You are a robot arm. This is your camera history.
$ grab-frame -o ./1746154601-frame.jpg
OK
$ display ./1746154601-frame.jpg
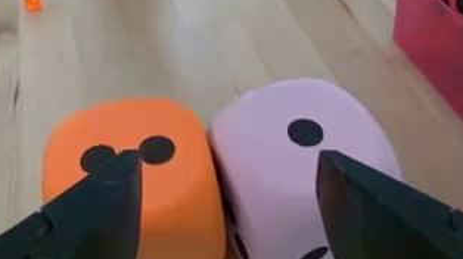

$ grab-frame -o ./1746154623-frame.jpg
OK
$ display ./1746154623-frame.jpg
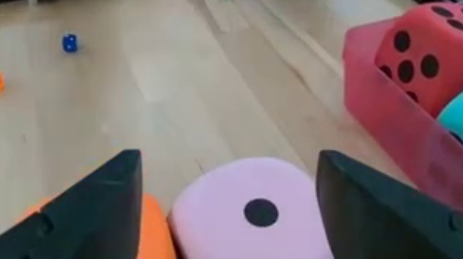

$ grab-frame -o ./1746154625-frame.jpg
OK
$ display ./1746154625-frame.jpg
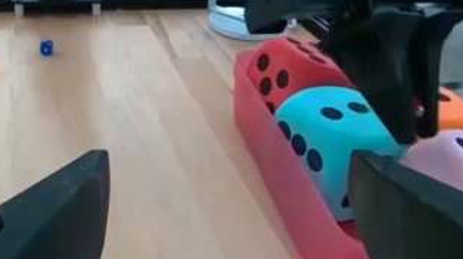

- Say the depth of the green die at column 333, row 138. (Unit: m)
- 0.350 m
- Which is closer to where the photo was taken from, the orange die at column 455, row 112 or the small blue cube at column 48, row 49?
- the orange die
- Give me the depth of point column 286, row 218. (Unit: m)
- 0.380 m
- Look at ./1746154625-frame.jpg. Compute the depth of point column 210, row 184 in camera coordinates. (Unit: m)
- 0.405 m
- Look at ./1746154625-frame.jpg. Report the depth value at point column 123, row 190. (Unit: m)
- 0.383 m
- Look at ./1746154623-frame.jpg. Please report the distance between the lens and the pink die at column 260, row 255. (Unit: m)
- 0.226 m
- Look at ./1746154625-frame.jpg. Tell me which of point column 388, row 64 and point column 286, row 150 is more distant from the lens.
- point column 286, row 150
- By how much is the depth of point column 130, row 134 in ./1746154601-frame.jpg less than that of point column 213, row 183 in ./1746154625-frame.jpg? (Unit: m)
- 0.177 m
